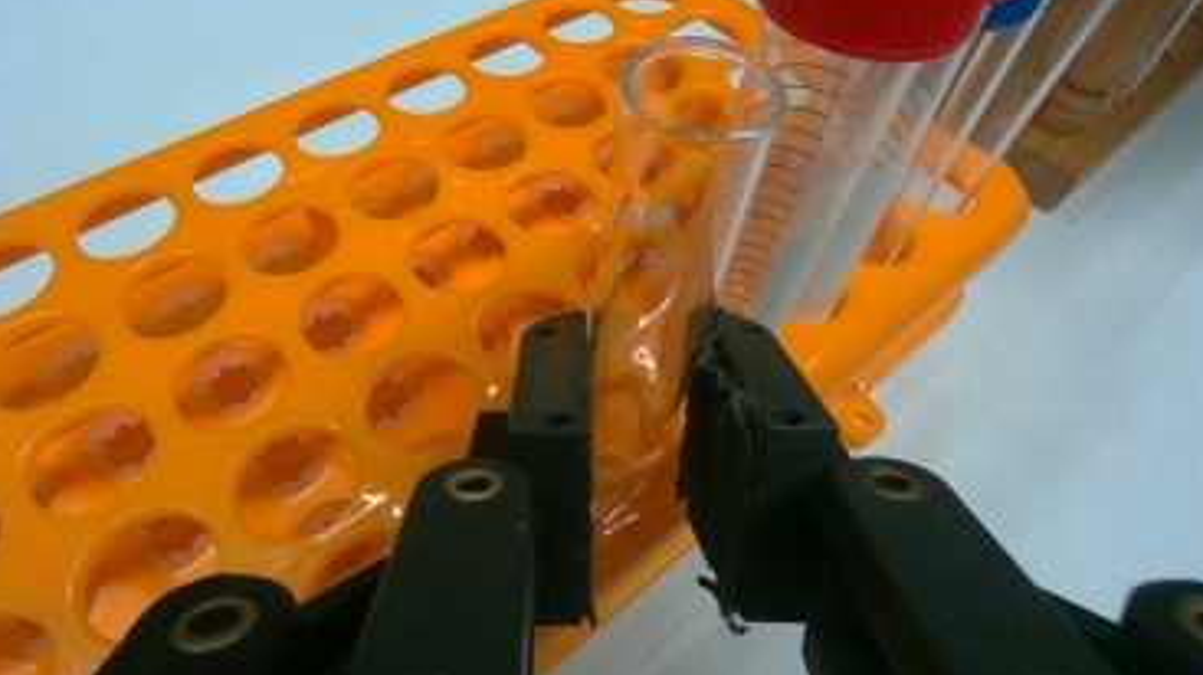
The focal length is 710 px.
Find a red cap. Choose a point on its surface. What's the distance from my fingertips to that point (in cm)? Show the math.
Where the fingertips would meet: at (638, 393), depth ≈ 11.2 cm
Red cap: at (876, 8), depth ≈ 6.0 cm
Forward = object depth - fingertip depth = 6.0 - 11.2 = -5.2 cm
Right of the fingertips ≈ 1.5 cm
Down from the fingertips ≈ -3.6 cm
Distance = sqrt(forward^2 + right^2 + down^2) = sqrt((-5.2)^2 + 1.5^2 + (-3.6)^2) = 6.5 cm
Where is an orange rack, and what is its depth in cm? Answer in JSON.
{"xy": [204, 355], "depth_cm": 12.1}
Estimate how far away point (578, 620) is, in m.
0.083
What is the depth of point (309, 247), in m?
0.141
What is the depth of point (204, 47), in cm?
24.3
